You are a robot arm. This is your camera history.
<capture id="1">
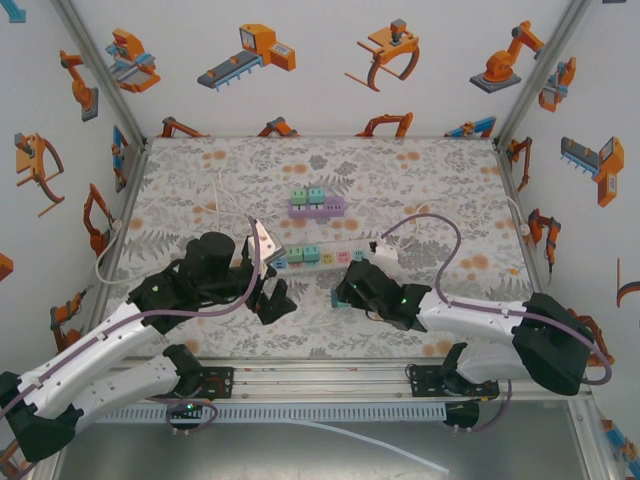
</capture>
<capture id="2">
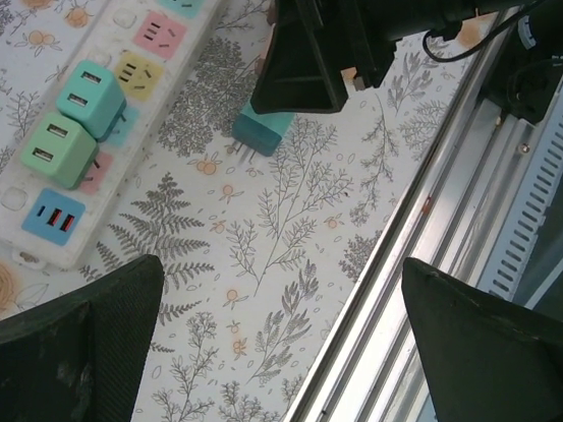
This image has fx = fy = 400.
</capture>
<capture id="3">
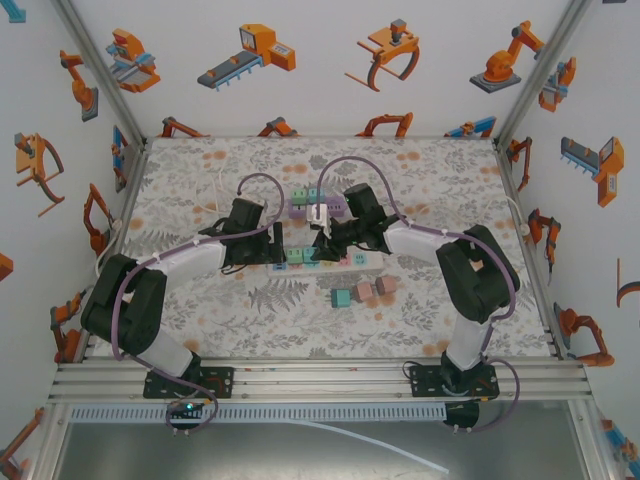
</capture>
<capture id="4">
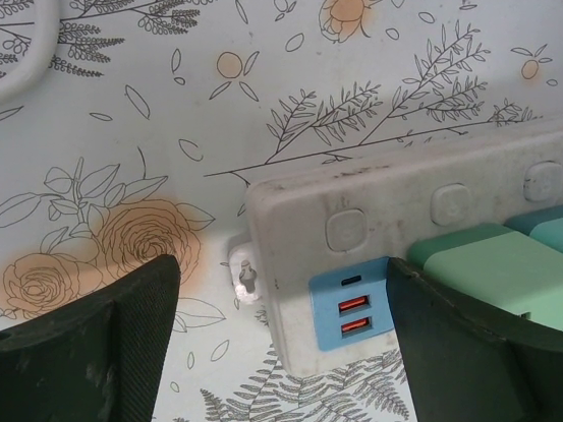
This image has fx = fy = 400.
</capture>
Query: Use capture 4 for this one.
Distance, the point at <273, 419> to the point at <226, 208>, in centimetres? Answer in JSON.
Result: {"estimate_cm": 11.4}
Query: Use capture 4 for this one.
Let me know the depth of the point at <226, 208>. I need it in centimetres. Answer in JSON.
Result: {"estimate_cm": 16.0}
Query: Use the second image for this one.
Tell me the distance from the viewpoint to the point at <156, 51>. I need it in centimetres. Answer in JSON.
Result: {"estimate_cm": 32.3}
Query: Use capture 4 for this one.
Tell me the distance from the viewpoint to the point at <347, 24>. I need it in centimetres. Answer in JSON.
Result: {"estimate_cm": 15.1}
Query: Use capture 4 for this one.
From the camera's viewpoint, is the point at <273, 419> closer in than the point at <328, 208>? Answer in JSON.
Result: {"estimate": false}
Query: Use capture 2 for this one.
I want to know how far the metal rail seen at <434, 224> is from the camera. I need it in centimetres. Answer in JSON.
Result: {"estimate_cm": 37.6}
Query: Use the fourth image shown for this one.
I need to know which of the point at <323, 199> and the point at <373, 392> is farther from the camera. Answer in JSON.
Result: {"estimate": "point at <373, 392>"}
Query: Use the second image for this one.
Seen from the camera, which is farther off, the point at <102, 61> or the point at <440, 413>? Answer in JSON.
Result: {"estimate": "point at <102, 61>"}
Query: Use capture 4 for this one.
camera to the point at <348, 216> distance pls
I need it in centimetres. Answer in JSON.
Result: {"estimate_cm": 14.0}
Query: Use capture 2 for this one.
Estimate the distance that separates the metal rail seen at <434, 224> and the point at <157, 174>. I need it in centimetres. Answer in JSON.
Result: {"estimate_cm": 25.6}
